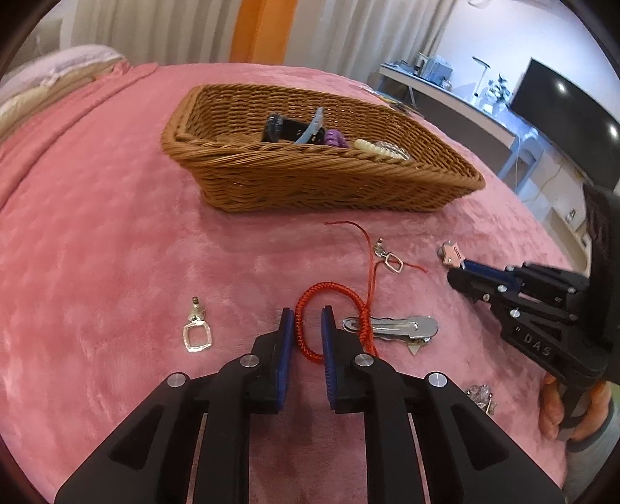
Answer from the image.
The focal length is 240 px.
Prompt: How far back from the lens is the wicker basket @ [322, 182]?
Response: 146 millimetres

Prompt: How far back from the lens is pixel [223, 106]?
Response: 210 millimetres

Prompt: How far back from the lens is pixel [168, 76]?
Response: 509 millimetres

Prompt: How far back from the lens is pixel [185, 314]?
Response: 105 millimetres

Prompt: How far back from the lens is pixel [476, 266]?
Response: 157 millimetres

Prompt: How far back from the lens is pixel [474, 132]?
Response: 1236 millimetres

